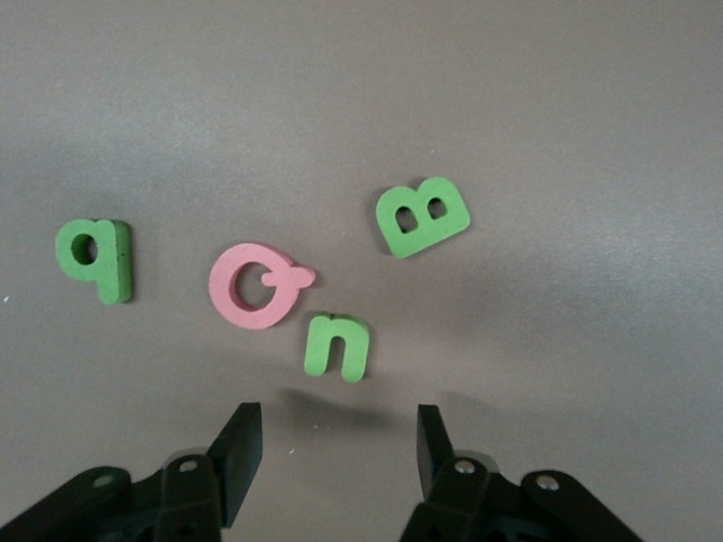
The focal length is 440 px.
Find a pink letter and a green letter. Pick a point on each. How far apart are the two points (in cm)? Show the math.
Pink letter: pixel (289, 277), depth ≈ 16.3 cm
Green letter: pixel (433, 230), depth ≈ 15.9 cm
Difference in the image plane ≈ 5.5 cm
Depth difference = 16.3 - 15.9 = 0.4 cm
Distance = sqrt(difference in the image plane^2 + depth difference^2) = sqrt(5.5^2 + 0.4^2) = 5.5 cm
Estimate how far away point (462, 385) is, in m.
0.17
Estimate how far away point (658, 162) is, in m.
0.16
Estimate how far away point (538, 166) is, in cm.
16.3
